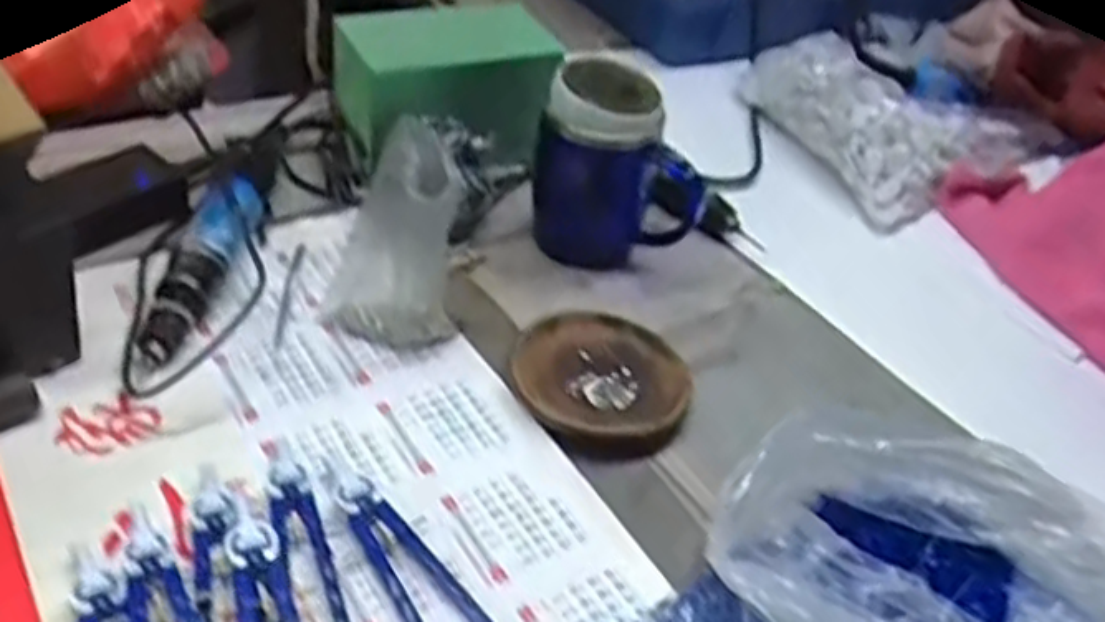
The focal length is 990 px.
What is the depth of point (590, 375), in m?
0.609
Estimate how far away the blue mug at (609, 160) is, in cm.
70.7
